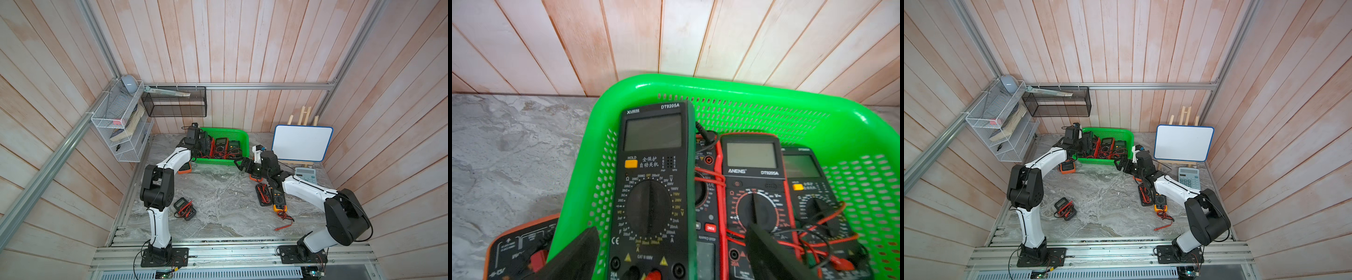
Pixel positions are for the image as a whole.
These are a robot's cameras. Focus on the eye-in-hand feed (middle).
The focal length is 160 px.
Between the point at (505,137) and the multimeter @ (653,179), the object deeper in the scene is the point at (505,137).
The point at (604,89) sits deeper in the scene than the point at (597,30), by 0.081 m.
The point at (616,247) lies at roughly 0.136 m from the camera.
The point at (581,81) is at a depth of 0.275 m.
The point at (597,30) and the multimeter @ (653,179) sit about 0.203 m from each other.
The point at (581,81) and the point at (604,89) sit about 0.037 m from each other.
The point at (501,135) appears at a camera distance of 0.239 m.
